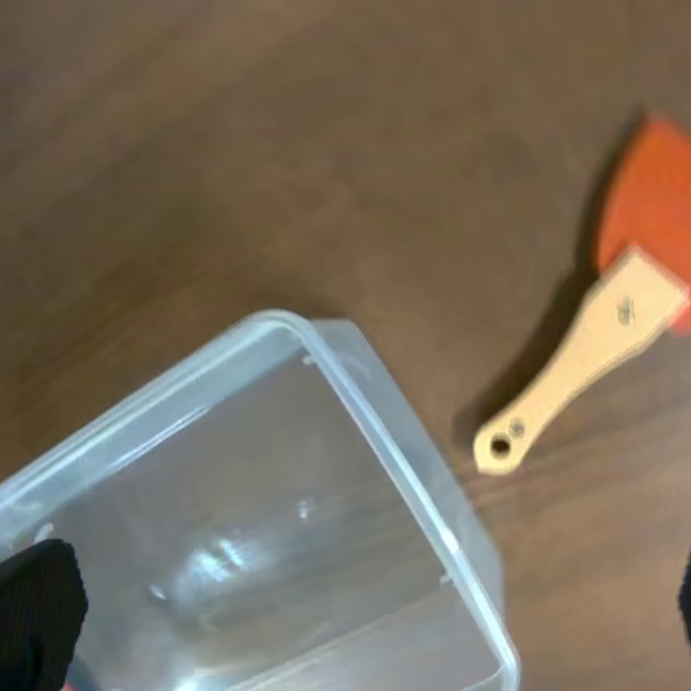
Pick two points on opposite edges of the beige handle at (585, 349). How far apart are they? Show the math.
True size ≈ 13.0 cm
Edge pixels: (477, 459), (665, 270)
Size in pixels = √((665 - 477)² + (459 - 270)²) = 267 px
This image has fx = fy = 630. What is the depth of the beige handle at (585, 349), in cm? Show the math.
Depth = focal length × true size / size in pixels = 630 × 13.0 / 267 = 30.7 cm
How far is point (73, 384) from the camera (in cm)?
39.6
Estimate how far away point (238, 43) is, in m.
0.341
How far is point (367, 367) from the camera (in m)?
0.317
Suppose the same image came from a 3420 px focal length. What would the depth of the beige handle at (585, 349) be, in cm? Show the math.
Depth = focal length × true size / size in pixels = 3420 × 13.0 / 267 = 166.5 cm
